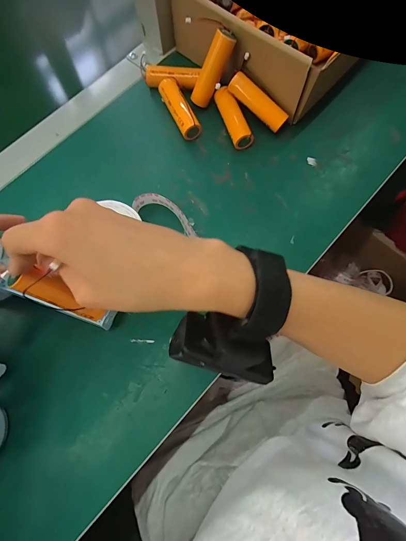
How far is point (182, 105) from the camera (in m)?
0.328
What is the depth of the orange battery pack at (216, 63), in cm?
32.2
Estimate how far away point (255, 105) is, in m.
0.319
